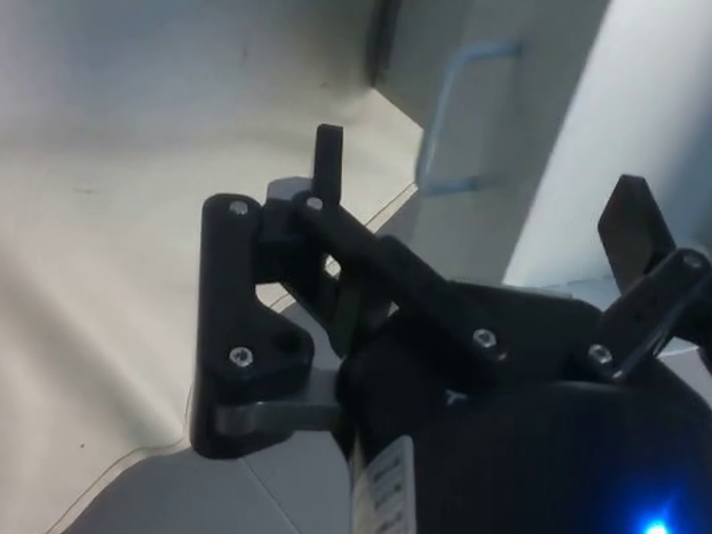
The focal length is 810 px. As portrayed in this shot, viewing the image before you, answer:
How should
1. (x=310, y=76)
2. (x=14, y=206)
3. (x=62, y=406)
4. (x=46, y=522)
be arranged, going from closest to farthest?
1. (x=14, y=206)
2. (x=310, y=76)
3. (x=62, y=406)
4. (x=46, y=522)

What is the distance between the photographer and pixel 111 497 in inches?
53.79

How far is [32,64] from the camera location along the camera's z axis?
0.43m

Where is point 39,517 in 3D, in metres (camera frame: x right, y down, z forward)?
(-0.272, 0.215, 0.705)

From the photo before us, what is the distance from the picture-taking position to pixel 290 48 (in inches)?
21.57

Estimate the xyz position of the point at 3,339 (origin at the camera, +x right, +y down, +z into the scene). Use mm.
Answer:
(-234, 48, 546)

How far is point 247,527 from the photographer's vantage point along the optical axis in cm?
128.6

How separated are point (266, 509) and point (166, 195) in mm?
852

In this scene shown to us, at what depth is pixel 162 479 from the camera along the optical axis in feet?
4.45

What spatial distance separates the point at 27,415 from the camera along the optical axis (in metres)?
0.61

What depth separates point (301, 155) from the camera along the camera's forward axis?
0.63m

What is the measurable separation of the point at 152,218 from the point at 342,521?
0.83 metres

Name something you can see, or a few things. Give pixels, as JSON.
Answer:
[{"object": "handle", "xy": [440, 114]}]

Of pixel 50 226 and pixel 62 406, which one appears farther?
pixel 62 406

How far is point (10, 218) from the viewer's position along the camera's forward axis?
48.8 centimetres

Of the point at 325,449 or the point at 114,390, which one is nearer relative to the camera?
the point at 114,390

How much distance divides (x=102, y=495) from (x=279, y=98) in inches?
39.94

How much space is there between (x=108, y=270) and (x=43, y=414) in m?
0.14
